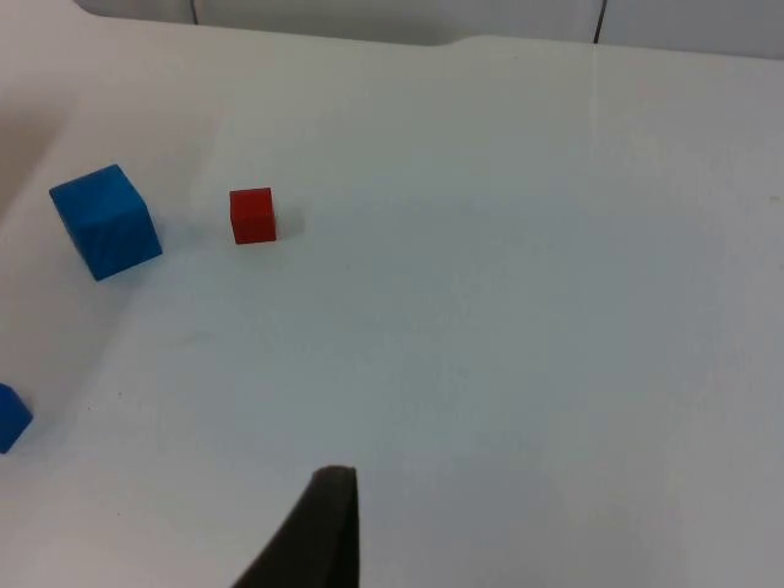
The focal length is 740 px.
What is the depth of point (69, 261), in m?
0.536
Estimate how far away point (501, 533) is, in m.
0.410
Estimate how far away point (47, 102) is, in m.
0.657
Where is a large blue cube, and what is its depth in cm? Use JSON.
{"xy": [105, 221], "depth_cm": 49.3}
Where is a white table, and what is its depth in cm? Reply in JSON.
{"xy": [515, 306], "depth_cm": 51.5}
